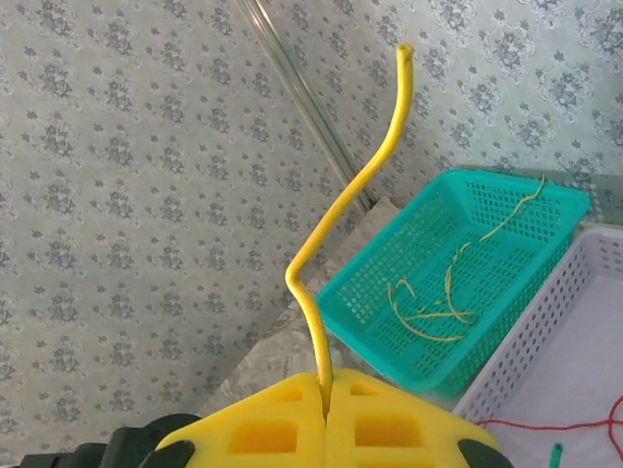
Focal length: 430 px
- At what distance from the camera does the lilac plastic basket @ (x=613, y=264) appear?
Options: 53.3 cm | 25.4 cm
- 53.3 cm
- At what distance from the camera does the spot at pixel (x=590, y=98) appear?
Options: 50.7 cm | 33.7 cm
- 50.7 cm
- At what distance from the camera does the spot at pixel (x=303, y=115) appear?
Options: 22.2 cm | 178.2 cm | 44.5 cm | 89.0 cm
- 89.0 cm
